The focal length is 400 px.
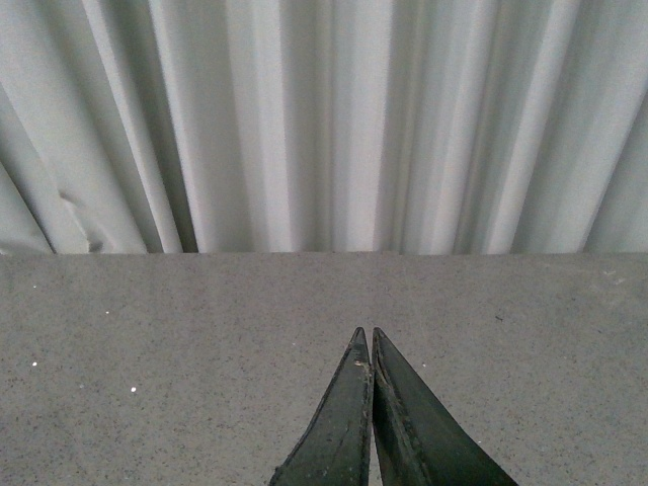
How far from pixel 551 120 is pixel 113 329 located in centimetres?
67.0

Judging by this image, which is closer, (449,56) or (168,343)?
(168,343)

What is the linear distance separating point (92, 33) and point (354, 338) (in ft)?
1.857

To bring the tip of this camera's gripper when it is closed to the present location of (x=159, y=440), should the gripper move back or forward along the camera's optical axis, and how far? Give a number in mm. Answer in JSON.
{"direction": "forward", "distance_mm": 271}

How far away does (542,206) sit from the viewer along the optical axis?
2.189 feet

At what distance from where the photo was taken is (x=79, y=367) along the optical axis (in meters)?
0.448

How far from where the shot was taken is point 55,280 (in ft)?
1.940

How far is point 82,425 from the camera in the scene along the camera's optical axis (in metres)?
0.386

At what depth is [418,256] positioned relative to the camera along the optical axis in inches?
25.69

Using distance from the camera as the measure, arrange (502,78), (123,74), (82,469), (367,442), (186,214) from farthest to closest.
(186,214) → (502,78) → (123,74) → (82,469) → (367,442)

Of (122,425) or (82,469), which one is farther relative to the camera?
(122,425)

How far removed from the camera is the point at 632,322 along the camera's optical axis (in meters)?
0.511

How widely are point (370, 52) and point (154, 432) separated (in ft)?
1.627

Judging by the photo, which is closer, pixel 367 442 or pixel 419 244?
pixel 367 442

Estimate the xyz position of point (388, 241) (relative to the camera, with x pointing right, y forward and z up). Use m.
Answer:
(0.108, 0.685, 0.011)

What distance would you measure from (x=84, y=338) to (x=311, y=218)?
1.182 ft

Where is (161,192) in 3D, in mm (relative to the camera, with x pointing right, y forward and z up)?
(-245, 604, 83)

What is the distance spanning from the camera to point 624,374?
0.438m

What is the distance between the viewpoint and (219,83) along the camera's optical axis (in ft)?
1.815

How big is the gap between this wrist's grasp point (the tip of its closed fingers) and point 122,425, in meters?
0.380

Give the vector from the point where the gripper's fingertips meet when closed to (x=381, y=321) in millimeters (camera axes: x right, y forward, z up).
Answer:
(65, 414, -71)

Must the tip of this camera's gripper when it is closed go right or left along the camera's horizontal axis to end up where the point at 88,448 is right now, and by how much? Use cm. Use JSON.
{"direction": "left", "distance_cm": 22.4}

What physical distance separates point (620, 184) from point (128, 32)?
2.453ft

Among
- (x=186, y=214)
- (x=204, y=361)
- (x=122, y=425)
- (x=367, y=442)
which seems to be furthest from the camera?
(x=186, y=214)

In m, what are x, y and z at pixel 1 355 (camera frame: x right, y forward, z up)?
(-0.376, 0.465, -0.126)

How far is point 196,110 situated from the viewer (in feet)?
1.794

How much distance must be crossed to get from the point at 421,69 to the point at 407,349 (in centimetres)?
37.5
